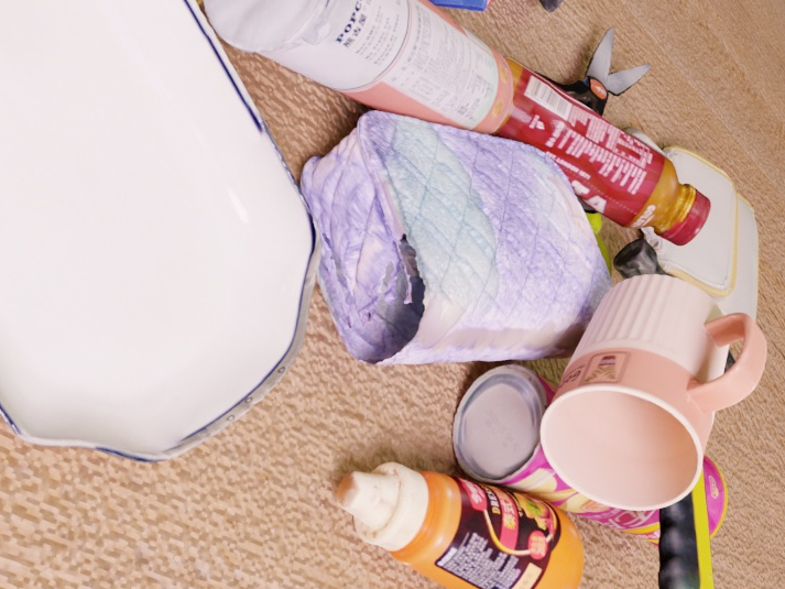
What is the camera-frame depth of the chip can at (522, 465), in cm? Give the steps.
Opposite edges: (456, 409), (726, 508)
Real size parallel to the image plane ≈ 18.1 cm
Size in pixels = √((726 - 456)² + (508 - 409)²) = 288 px
Focal length ≈ 1010 px
Distance = focal length · real size / size in pixels = 1010 · 18.1 / 288 = 63.5 cm
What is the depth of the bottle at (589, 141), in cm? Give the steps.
Opposite edges: (511, 104), (701, 229)
Real size parallel to the image plane ≈ 15.3 cm
Size in pixels = √((701 - 511)² + (229 - 104)²) = 227 px
Distance = focal length · real size / size in pixels = 1010 · 15.3 / 227 = 68.1 cm
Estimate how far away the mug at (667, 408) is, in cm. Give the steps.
Opposite edges: (701, 289), (588, 498)
Real size parallel to the image plane ≈ 12.7 cm
Size in pixels = √((701 - 588)² + (498 - 289)²) = 238 px
Distance = focal length · real size / size in pixels = 1010 · 12.7 / 238 = 53.9 cm
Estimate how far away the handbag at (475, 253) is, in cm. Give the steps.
Opposite edges: (318, 280), (611, 282)
Real size parallel to the image plane ≈ 16.8 cm
Size in pixels = √((611 - 318)² + (282 - 280)²) = 293 px
Distance = focal length · real size / size in pixels = 1010 · 16.8 / 293 = 57.9 cm
